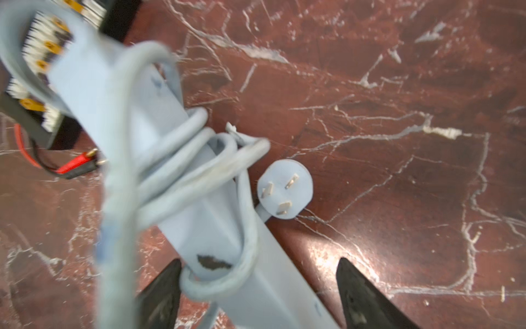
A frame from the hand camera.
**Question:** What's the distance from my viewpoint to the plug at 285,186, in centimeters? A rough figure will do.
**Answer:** 13

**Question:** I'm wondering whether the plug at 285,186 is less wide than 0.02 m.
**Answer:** No.

